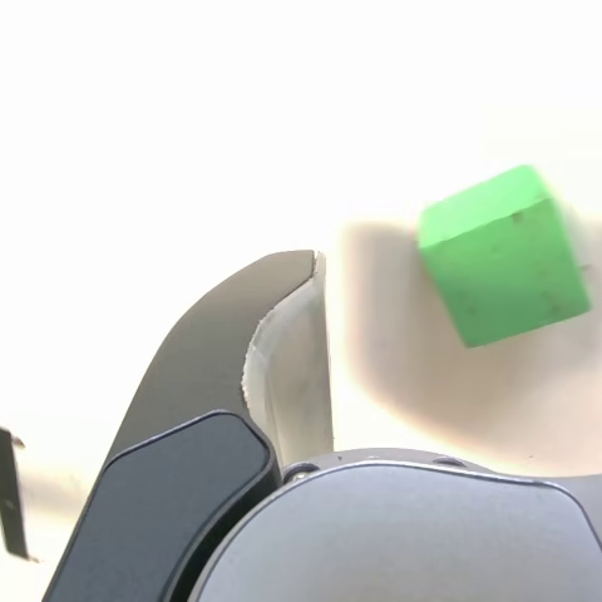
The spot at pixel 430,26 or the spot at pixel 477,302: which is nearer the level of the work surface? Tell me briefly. It's the spot at pixel 430,26.
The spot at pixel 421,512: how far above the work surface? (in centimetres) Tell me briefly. It's 14.1 cm up.
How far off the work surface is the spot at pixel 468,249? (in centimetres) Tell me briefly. It's 3.5 cm up.
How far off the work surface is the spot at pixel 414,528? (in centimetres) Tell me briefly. It's 14.2 cm up.
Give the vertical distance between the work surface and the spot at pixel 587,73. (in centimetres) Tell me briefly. It's 0.0 cm up.
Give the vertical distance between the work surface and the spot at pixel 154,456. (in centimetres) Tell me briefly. It's 13.5 cm up.
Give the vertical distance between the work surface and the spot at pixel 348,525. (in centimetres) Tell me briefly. Its height is 14.3 cm.
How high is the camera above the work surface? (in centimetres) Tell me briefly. It's 17.8 cm up.
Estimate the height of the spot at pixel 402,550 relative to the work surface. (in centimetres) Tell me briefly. Its height is 14.5 cm.
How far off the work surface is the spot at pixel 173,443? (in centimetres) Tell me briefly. Its height is 13.3 cm.
